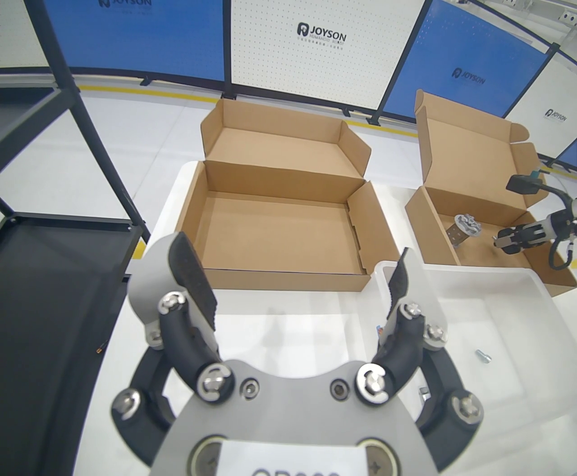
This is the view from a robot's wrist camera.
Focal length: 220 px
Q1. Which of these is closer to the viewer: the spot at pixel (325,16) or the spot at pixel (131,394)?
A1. spot at pixel (131,394)

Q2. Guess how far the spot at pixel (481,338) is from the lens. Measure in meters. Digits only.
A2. 0.35

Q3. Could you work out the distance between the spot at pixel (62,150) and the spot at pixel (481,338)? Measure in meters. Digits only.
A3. 2.06

